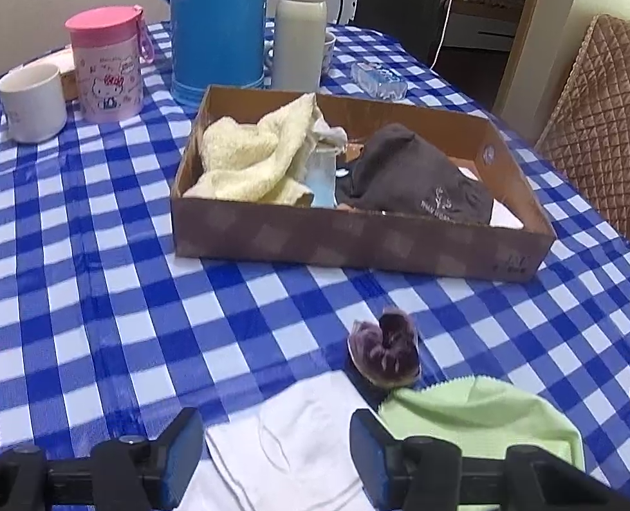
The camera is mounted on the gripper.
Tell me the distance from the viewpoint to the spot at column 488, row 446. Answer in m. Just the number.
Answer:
0.301
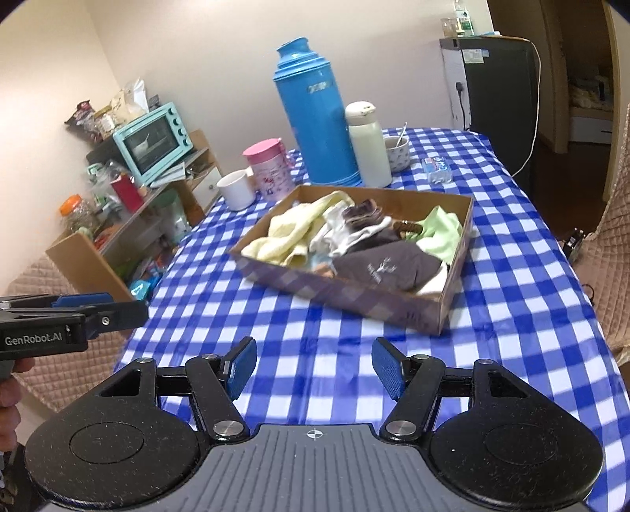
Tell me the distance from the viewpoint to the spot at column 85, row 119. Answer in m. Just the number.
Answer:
0.922
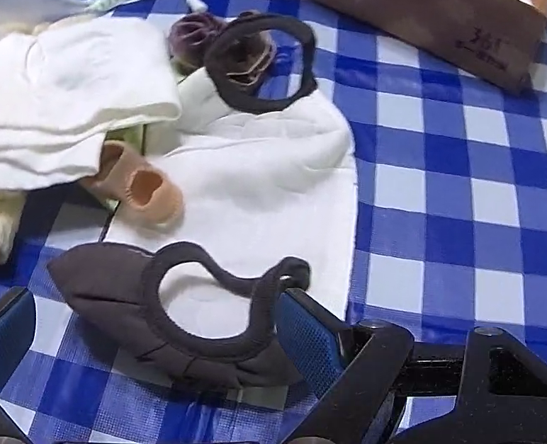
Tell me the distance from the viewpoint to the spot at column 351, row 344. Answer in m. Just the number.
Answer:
0.102
